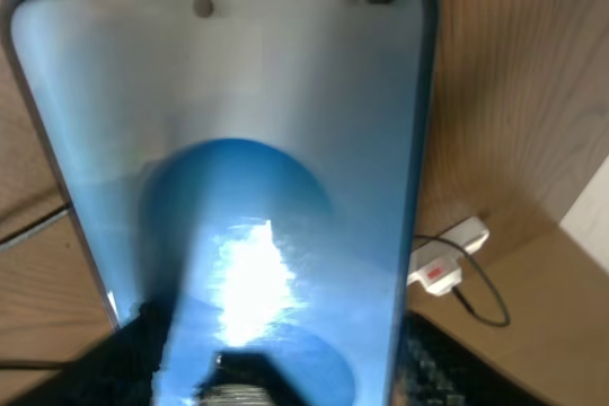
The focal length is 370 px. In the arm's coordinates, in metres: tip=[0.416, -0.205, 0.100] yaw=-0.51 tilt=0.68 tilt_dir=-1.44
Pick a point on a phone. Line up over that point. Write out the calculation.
Phone: pixel (228, 112)
Where the gripper would land: (278, 332)
Offset right in the picture ~ 0.005 m, after correcting for the viewing angle (in raw pixels, the point is left of the landing spot)
Offset up in the picture ~ 0.044 m
Picture right, in the arm's axes = (cos(yaw), sin(yaw)) = (cos(-0.51), sin(-0.51)) = (0.873, -0.488)
Picture up, in the arm's axes = (-sin(yaw), cos(yaw)) = (0.488, 0.873)
Move = offset right * picture right + offset up * picture up = 0.005 * (0.873, -0.488) + 0.044 * (0.488, 0.873) = (0.026, 0.036) m
New position = tip + move = (0.416, -0.205) + (0.026, 0.036) = (0.442, -0.169) m
Length of the move = sqrt(0.026**2 + 0.036**2) = 0.044 m
Lined up already (within 0.02 m)? 0.044 >= 0.02, so no
